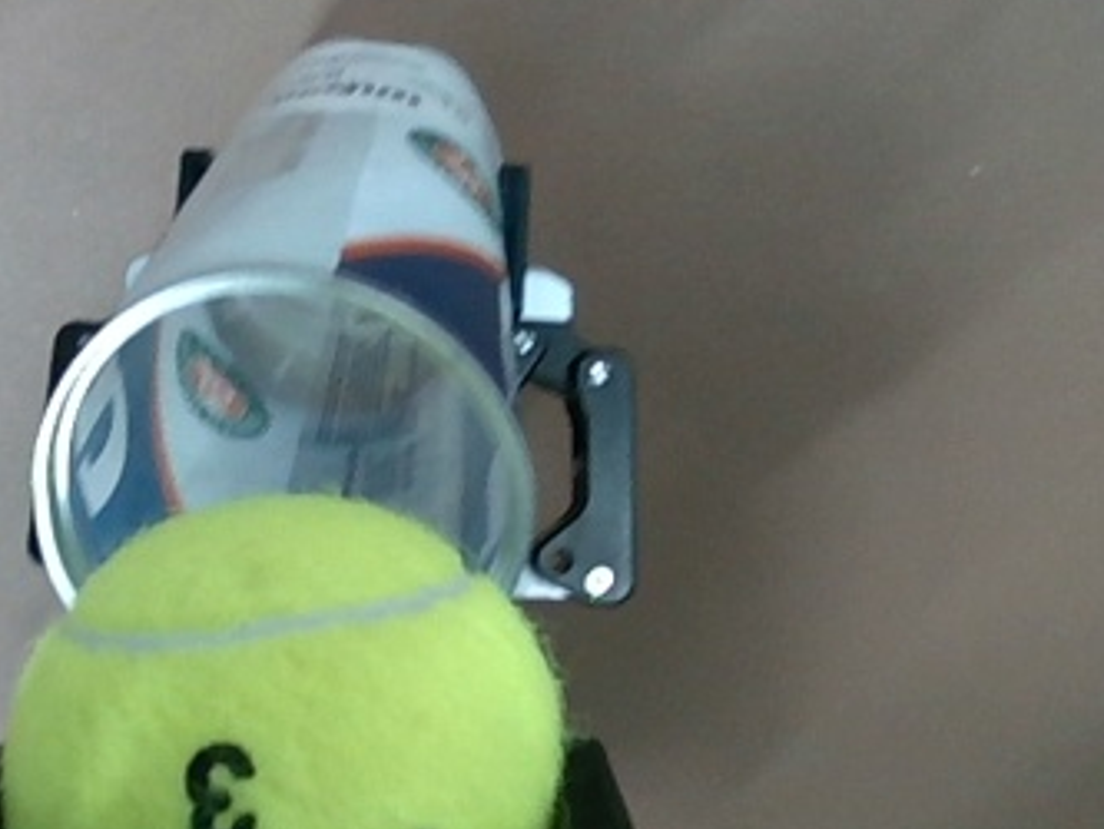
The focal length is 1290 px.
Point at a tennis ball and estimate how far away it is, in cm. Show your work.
Pixel: (286, 744)
Opposite edges: (8, 805), (552, 805)
Size in the image = 552 - 8 = 544 px
Real size ≈ 5.7 cm
Distance from the camera = focal length × real size / size in the image = 1290 × 5.7 / 544 = 13.5 cm
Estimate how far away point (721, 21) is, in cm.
36.0
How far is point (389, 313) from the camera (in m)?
0.171
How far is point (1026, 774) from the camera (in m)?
0.478
